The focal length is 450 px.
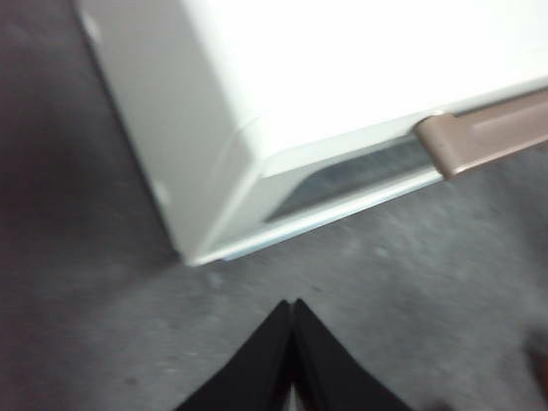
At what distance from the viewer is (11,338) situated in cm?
28.1

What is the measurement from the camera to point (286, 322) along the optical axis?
0.106 meters

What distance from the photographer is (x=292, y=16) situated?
16.0 cm

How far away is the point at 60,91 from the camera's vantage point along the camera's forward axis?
1.139ft

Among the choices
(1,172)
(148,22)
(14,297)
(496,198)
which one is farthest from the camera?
(496,198)

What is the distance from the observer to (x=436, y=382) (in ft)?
1.159

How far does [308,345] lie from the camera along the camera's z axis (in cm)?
9.3

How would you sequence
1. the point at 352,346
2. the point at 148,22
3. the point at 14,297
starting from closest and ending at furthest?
the point at 148,22 → the point at 14,297 → the point at 352,346

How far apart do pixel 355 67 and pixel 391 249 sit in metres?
0.253

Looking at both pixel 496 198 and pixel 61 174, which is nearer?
pixel 61 174

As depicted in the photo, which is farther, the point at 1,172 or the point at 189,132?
the point at 1,172

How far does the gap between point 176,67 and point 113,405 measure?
21.5cm

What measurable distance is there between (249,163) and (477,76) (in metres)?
0.102

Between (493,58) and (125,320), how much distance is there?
26.4cm

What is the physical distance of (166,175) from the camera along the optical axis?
260mm

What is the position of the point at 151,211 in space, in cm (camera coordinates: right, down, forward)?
(-9.1, 0.5, 33.5)

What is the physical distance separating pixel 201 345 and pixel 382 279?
0.157 meters

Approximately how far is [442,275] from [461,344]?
59 mm

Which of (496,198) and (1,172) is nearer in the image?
(1,172)

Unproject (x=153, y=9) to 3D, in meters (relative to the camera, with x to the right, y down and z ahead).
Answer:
(-0.049, -0.081, 0.186)

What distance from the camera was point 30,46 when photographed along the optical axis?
353mm

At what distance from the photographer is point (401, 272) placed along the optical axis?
38.0cm

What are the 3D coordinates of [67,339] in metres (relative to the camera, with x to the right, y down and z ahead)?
(-0.130, 0.085, 0.290)
